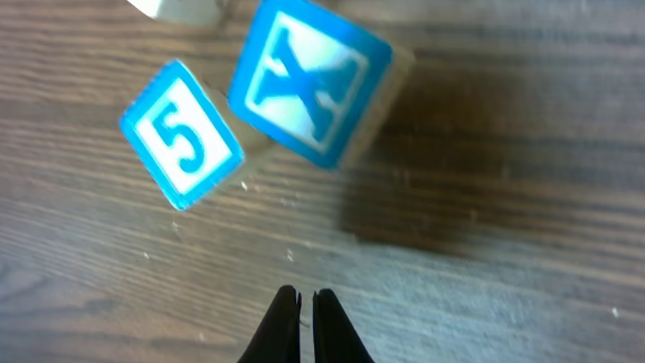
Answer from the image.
1. Is the distance from the camera to pixel (553, 162) smaller than the distance from the camera to pixel (349, 200)?
yes
2. Which has more distance from the camera: pixel (578, 323) or pixel (174, 47)?
pixel (174, 47)
3. How far from the camera would you say pixel (282, 95) is?
about 0.080 m
4. Depth reading at pixel (340, 285)?
about 0.124 m
5. how far is pixel (349, 200) from pixel (340, 285) in real life
about 0.031 m
6. Let me know whether pixel (334, 124) is farther from the camera than 0.038 m.
yes
